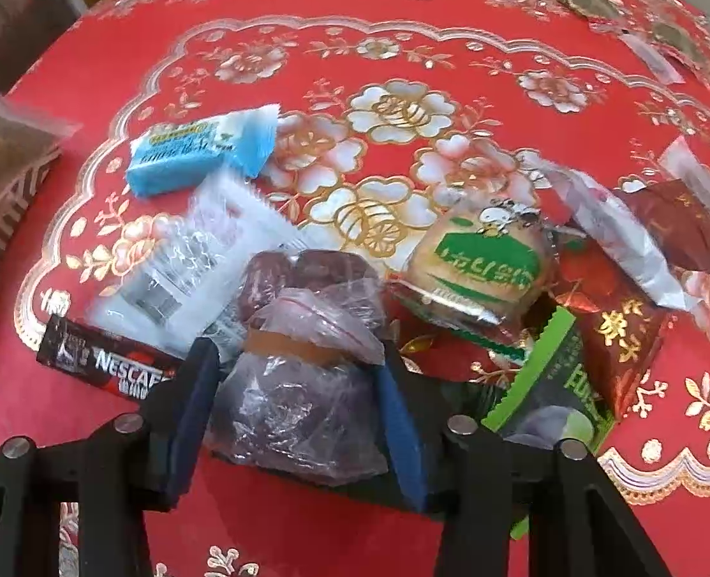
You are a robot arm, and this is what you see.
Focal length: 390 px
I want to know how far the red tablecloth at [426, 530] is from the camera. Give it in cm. Around 12.4 cm
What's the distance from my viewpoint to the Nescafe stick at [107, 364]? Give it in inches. Around 5.3 in
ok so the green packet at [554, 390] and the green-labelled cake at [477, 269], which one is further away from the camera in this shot The green-labelled cake
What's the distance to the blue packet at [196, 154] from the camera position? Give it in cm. Around 16.6 cm
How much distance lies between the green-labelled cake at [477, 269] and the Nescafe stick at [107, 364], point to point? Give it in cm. Around 14.6 cm
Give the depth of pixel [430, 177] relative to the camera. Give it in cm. Around 18.1 cm
